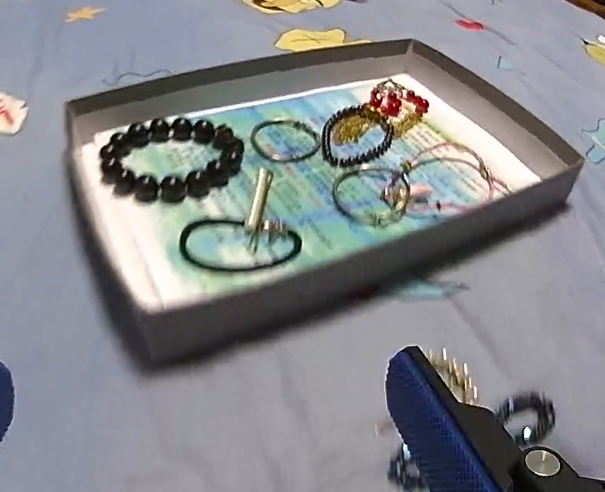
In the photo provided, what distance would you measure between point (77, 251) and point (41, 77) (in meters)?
0.22

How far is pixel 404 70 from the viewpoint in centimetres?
42.8

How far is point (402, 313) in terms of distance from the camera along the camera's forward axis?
0.798ft

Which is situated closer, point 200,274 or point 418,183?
point 200,274

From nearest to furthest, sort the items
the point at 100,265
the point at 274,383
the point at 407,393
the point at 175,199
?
the point at 407,393
the point at 274,383
the point at 100,265
the point at 175,199

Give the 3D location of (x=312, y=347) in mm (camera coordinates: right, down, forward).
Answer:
(5, 44, 224)

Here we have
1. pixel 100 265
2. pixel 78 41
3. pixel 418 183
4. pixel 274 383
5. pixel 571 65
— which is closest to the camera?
pixel 274 383

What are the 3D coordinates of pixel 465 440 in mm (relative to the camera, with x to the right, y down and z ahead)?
(31, 35, 86)

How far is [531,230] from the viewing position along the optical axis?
298 mm

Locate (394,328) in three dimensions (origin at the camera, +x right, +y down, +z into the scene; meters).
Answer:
(0.044, 0.038, 0.236)

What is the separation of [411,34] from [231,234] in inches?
14.63

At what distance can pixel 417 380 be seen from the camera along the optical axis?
0.351ft

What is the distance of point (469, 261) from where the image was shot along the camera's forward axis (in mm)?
272

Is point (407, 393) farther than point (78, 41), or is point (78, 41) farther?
point (78, 41)

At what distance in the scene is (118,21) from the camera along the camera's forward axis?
0.48 metres

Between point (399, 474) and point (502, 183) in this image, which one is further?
point (502, 183)

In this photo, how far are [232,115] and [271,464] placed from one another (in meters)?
0.25

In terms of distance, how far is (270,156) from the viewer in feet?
1.05

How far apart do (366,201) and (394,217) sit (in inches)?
0.81

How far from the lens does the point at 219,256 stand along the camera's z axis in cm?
25.5

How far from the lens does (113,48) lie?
1.397 ft

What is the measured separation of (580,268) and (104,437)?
0.887 feet

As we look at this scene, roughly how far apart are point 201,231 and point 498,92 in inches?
9.75
